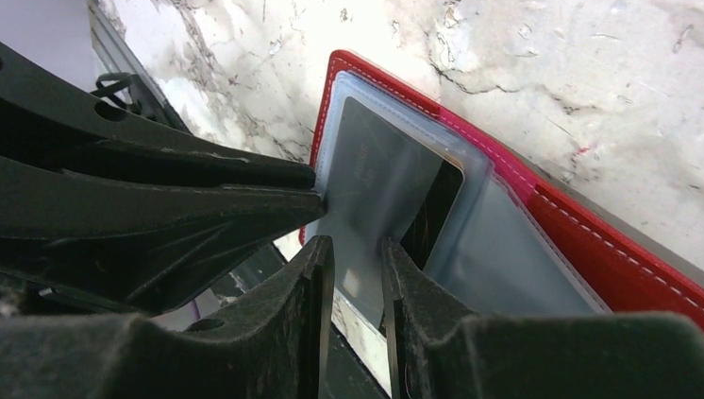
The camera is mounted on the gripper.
Out of the surface at x=133, y=125 and the surface at x=546, y=308, closest to the camera is the surface at x=546, y=308.
The estimated depth of the surface at x=451, y=254 from the camera is 13.2 cm.
From the lens, the surface at x=100, y=37 is about 53.4 cm away.
The distance from the camera to the surface at x=511, y=242 is 11.6 cm.
